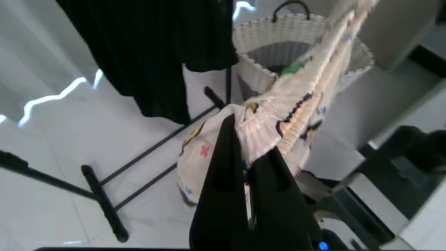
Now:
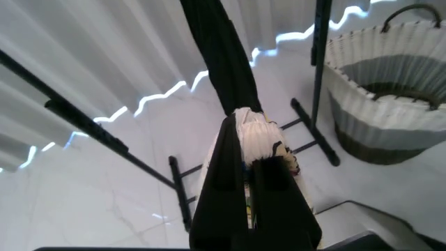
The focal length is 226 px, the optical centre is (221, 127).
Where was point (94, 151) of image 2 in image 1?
out of view
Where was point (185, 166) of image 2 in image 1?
[104, 173]
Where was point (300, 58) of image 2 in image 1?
hidden
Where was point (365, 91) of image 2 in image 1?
[269, 71]
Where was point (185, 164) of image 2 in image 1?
[102, 171]
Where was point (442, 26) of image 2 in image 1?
[311, 18]
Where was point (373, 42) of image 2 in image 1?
[266, 30]
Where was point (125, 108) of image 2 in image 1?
[3, 117]
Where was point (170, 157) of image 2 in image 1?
[83, 167]
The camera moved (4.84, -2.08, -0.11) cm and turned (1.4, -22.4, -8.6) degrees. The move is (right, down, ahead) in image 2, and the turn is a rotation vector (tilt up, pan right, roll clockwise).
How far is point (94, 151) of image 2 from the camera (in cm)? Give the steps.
Same point in image 1: out of view, so can't triangulate
Depth ≈ 142.2 cm
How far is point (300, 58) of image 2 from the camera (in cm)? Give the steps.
Same point in image 1: hidden, so can't triangulate
Depth ≈ 137.2 cm
